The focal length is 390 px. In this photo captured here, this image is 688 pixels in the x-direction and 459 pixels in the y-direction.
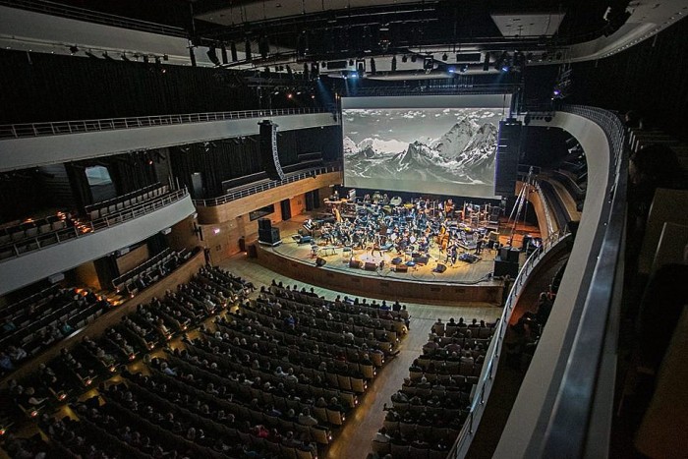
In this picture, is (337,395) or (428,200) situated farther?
(428,200)

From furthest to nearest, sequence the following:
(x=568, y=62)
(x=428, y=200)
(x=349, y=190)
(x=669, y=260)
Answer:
(x=349, y=190)
(x=428, y=200)
(x=568, y=62)
(x=669, y=260)

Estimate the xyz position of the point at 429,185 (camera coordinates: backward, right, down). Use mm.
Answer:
(-23703, 5188, -2699)

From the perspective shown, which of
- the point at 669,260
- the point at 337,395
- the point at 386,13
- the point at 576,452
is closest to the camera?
the point at 576,452

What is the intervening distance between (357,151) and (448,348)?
54.9 feet

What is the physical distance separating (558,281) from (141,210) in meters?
14.1

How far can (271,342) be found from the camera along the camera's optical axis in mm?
12383

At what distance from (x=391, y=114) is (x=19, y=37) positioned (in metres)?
17.5

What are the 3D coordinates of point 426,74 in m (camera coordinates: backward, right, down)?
(-17.78, 3.76, -7.11)

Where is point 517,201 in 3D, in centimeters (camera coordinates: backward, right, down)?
(-2131, 952, -151)

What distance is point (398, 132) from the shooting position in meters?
23.7

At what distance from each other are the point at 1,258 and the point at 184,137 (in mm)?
8887

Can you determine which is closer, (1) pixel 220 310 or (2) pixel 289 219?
(1) pixel 220 310

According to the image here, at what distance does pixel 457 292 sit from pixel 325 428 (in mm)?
9119

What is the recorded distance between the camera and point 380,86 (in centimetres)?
2559

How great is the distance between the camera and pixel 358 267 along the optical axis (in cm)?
1833

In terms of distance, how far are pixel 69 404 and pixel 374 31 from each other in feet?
53.8

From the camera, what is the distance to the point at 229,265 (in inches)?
836

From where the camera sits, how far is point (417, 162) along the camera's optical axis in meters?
23.6

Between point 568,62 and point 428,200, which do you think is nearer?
point 568,62

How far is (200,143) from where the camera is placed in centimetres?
2080

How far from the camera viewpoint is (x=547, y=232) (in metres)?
14.8

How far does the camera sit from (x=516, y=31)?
1513cm
